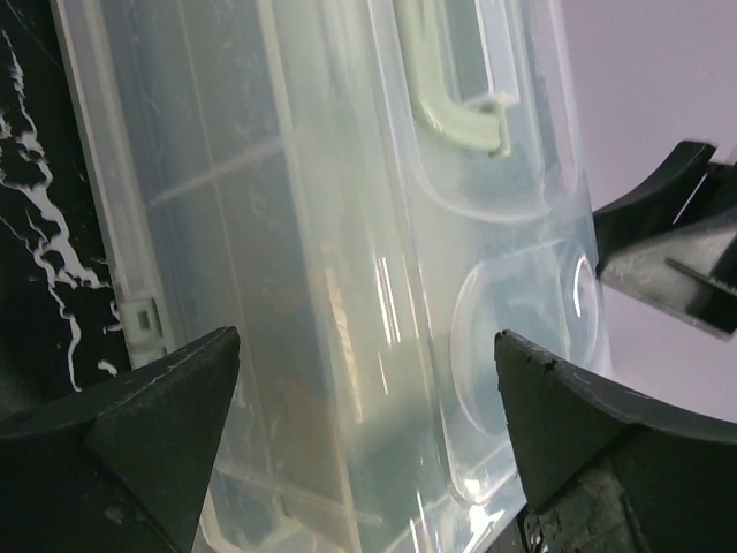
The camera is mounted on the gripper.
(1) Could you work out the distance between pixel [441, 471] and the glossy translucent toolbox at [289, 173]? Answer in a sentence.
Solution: Pixel [441, 471] and the glossy translucent toolbox at [289, 173] sit about 10.8 centimeters from each other.
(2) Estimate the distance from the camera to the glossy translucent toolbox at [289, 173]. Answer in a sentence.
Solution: The glossy translucent toolbox at [289, 173] is at a depth of 12.9 centimeters.
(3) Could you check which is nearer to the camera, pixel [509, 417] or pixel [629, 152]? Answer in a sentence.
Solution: Measured from the camera, the closer of pixel [509, 417] and pixel [629, 152] is pixel [509, 417].
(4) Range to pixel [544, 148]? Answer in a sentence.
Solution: In camera coordinates, pixel [544, 148] has a depth of 20.9 centimeters.
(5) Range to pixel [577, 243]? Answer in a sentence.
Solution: From the lens, pixel [577, 243] is about 22.3 centimeters away.
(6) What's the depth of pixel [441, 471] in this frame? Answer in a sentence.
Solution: In camera coordinates, pixel [441, 471] has a depth of 15.1 centimeters.
